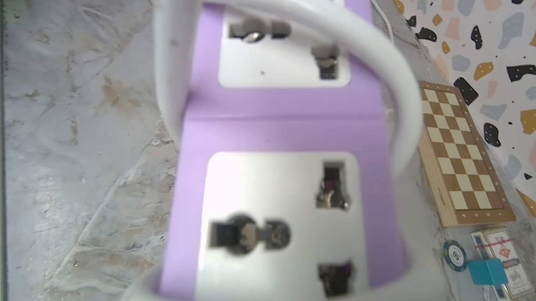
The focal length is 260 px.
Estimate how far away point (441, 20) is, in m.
0.57
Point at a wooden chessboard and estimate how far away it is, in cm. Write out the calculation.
Location: (470, 196)
Endpoints: (435, 83), (479, 224)
Size in the image = sqrt((479 - 435)**2 + (224 - 83)**2) = 148 px
True size ~ 23.8 cm
Depth = focal length * true size / size in the image = 260 * 23.8 / 148 = 41.8 cm
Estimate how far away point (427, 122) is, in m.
0.43
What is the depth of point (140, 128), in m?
0.31
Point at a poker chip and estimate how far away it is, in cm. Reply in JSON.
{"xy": [454, 255], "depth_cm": 37.4}
